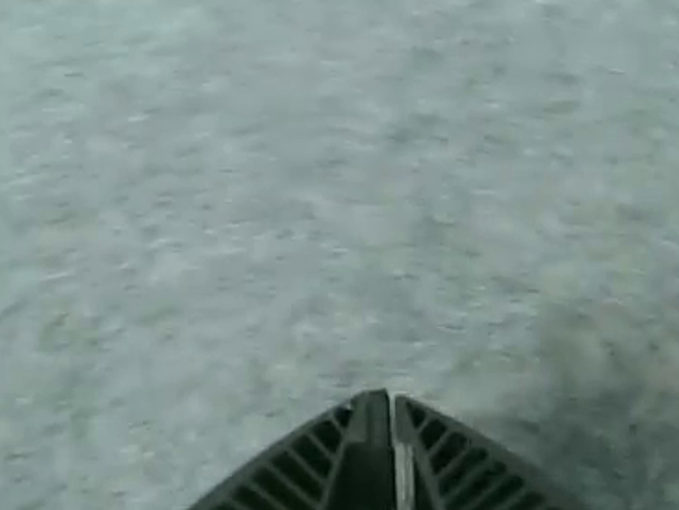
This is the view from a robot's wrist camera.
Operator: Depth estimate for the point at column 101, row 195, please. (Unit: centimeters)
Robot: About 27.4 centimeters.
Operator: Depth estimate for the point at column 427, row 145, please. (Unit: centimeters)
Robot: About 26.6 centimeters.
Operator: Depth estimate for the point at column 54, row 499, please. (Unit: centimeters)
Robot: About 23.3 centimeters.
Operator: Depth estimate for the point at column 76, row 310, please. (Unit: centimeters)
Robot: About 25.7 centimeters.
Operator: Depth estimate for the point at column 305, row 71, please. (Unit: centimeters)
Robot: About 28.4 centimeters.
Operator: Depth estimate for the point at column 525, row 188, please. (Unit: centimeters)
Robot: About 25.6 centimeters.
